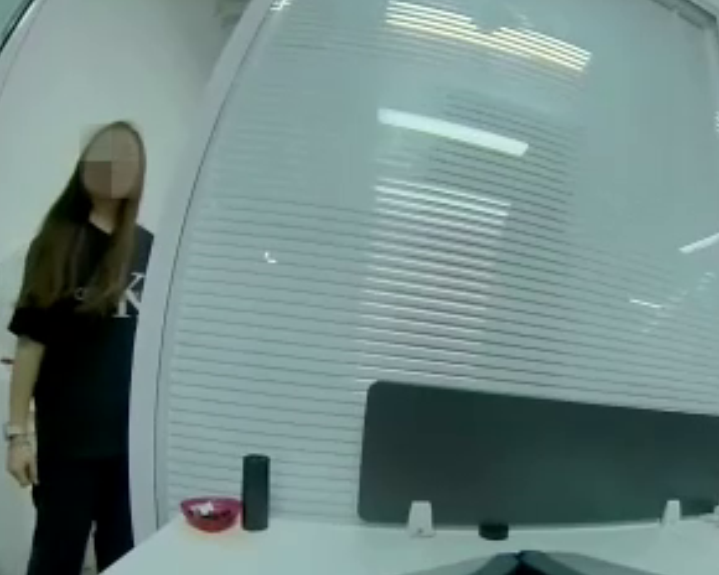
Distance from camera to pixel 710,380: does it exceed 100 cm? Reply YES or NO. NO
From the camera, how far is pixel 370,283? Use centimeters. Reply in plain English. Seen from the camera, pixel 370,283 lies at a depth of 66.8 cm.
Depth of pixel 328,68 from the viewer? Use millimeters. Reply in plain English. Measured from the camera, pixel 328,68 is 771 mm away.
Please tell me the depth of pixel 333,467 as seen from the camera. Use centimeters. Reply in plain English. Relative to the camera, pixel 333,467 sits at a depth of 61.0 cm.
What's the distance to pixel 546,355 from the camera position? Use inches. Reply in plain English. In camera coordinates, pixel 546,355 has a depth of 24.1 in.
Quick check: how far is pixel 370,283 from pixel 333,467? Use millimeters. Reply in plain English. As the crow flies, pixel 370,283 to pixel 333,467 is 320 mm.
